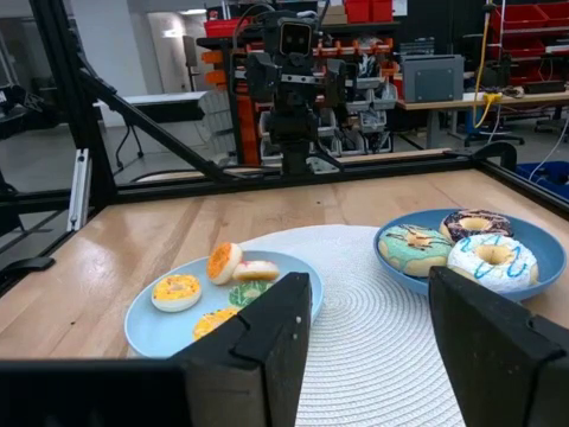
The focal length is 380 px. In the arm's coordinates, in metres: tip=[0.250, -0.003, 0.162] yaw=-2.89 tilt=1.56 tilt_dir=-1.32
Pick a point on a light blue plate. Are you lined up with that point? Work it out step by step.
Light blue plate: at (157, 330)
Going straight down, the gripper lands: below the picture
Gap right in the picture ≈ -0.186 m
Gap up in the picture ≈ 0.195 m
Picture right, in the arm's axes = (cos(yaw), sin(yaw)) = (cos(-2.89), sin(-2.89)) = (-0.969, -0.249)
Picture up, in the arm's axes = (-sin(yaw), cos(yaw)) = (0.249, -0.969)
Move = gap right × picture right + gap up × picture up = -0.186 × (-0.969, -0.249) + 0.195 × (0.249, -0.969) = (0.229, -0.143) m
Target = tip + move = (0.250, -0.003) + (0.229, -0.143) = (0.479, -0.146) m
Length of the move = √(0.229² + (-0.143)²) = 0.270 m
Lined up (within 0.02 m)? 0.270 ≥ 0.02, so no
